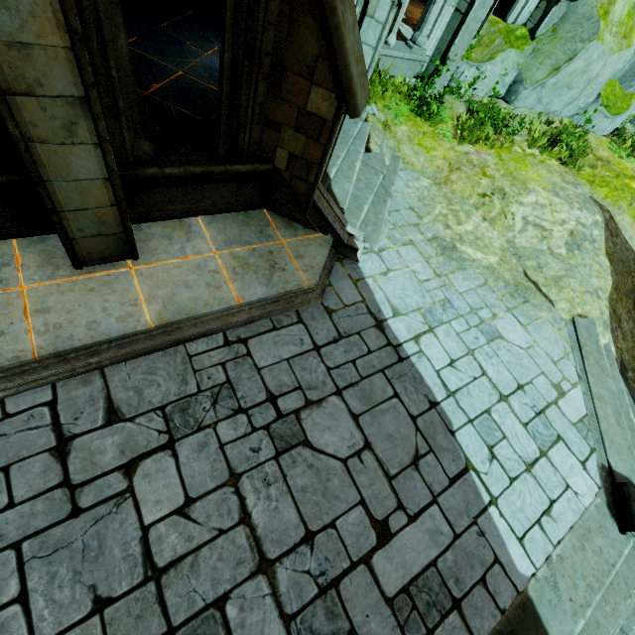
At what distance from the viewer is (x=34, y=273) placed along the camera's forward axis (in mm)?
3773

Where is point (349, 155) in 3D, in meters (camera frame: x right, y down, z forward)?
(0.71, -3.58, 7.01)

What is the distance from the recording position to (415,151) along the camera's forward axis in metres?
8.48

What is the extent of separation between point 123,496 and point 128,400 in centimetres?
99

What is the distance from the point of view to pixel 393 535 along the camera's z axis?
376 cm

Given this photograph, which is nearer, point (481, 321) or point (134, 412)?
point (134, 412)

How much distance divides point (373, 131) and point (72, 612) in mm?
9716

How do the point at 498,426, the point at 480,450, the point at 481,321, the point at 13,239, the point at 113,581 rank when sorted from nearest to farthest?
the point at 113,581 < the point at 13,239 < the point at 480,450 < the point at 498,426 < the point at 481,321

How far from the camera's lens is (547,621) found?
12.3 feet

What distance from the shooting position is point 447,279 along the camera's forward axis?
6.47m

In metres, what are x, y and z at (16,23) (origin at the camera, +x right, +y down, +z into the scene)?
(-2.16, -2.11, 2.28)

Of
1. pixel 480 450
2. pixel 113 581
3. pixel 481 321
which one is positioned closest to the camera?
pixel 113 581

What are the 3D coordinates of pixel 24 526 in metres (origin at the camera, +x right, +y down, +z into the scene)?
(-2.67, 1.90, 2.89)

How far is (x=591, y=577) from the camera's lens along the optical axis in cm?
419

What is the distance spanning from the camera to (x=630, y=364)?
7461 millimetres

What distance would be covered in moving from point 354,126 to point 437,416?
6.59 meters

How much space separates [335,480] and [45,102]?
185 inches

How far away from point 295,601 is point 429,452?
237cm

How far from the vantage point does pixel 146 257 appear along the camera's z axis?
4328mm

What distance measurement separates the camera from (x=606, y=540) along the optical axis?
4.53 metres

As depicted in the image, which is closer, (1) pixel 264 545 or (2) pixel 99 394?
(1) pixel 264 545

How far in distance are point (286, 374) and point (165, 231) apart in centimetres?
273

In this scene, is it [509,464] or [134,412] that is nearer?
[134,412]
